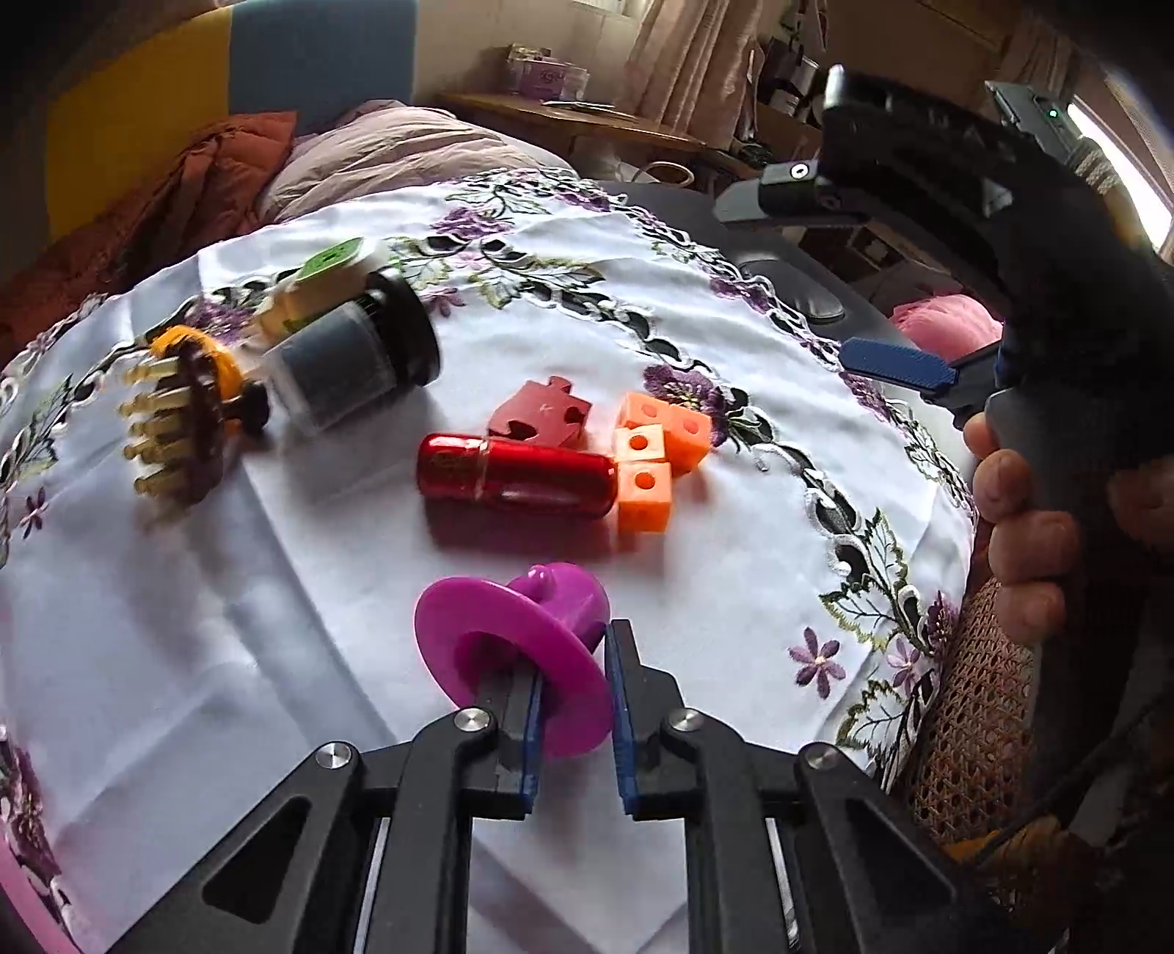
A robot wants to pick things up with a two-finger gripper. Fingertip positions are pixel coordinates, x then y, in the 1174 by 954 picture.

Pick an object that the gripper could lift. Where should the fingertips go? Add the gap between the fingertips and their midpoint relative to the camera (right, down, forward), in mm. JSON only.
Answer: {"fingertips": [[603, 396], [624, 549]], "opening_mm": 80, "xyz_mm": [15, -20, 183]}

